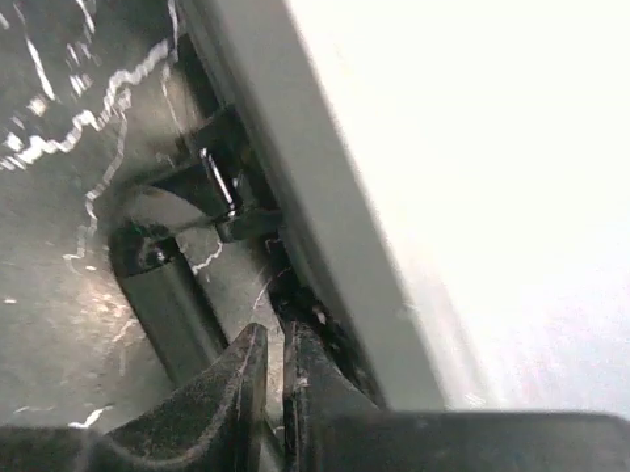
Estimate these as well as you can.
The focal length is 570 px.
Between the dark bar located at (x=179, y=303) and point (x=362, y=16), the more distant from the lens is the dark bar located at (x=179, y=303).
The distance between the lens and point (x=357, y=1) is 4.4 in.
Judging by eye, point (x=612, y=39) is 5.0 in from the camera.
Point (x=537, y=33) and the dark bar located at (x=179, y=303) are 5.1 in apart.
The depth of point (x=580, y=290) is 5.3 in.
Point (x=387, y=119) is at a depth of 4.6 in.
